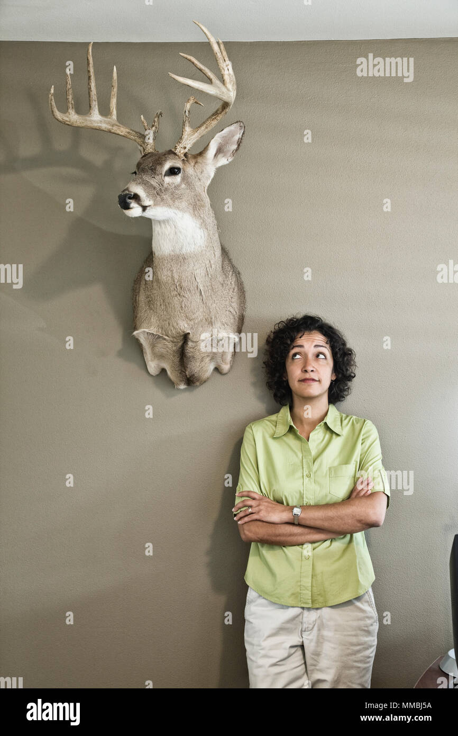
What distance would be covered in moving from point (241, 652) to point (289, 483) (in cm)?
76

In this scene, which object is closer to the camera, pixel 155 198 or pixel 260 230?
pixel 155 198

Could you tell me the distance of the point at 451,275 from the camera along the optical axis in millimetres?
2227

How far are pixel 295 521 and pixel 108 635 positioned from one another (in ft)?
3.13

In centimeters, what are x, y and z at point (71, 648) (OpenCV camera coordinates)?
(-64, 113, 216)

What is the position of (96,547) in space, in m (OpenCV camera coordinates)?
(-0.54, 0.74, 2.19)

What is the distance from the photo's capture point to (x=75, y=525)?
7.23ft

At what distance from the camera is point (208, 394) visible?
221 cm

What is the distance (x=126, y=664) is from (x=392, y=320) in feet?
5.79

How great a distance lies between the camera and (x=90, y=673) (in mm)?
2145

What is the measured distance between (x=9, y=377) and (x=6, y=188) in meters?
0.82

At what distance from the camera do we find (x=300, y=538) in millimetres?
1862

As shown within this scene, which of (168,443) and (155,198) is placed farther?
(168,443)

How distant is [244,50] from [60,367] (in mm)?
1557

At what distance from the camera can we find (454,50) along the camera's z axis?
2.27 metres

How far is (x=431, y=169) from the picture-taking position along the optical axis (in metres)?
2.25

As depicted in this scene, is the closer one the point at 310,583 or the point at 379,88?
the point at 310,583

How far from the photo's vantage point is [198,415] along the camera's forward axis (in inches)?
87.1

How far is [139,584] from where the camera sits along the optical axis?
7.12 feet

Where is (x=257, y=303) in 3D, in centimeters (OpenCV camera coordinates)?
(12, -27, 223)

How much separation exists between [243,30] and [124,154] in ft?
2.34
